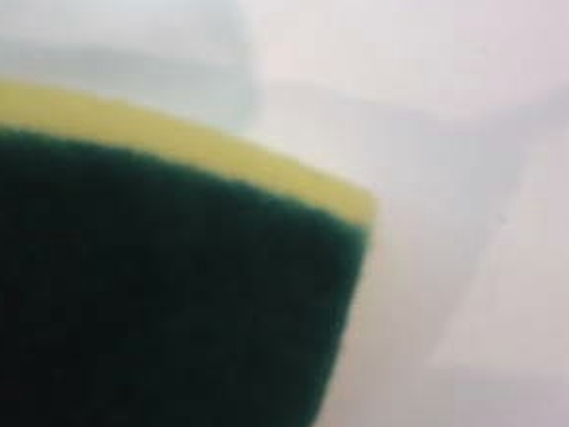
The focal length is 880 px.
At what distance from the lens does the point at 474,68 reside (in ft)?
0.289

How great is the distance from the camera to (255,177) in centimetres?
9.4

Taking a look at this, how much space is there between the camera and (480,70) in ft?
0.289

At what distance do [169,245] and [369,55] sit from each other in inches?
1.15

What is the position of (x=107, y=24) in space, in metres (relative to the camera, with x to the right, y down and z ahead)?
(-0.019, -0.020, 0.092)

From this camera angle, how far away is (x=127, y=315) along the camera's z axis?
96 mm

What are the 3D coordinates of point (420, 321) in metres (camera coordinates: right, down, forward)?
(0.013, 0.011, 0.091)

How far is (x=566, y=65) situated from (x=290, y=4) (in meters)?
0.027

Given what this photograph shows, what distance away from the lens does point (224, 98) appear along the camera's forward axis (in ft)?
0.301

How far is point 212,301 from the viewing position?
95mm

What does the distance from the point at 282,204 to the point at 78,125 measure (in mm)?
24

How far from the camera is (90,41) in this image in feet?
0.303

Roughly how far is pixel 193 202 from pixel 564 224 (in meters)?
0.037

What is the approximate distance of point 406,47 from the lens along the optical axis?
8.8cm

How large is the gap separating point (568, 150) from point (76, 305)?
2.07 inches

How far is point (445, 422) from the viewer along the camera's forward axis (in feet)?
0.297

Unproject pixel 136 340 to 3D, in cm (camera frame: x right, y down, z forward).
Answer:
(-1.6, 1.4, 9.6)
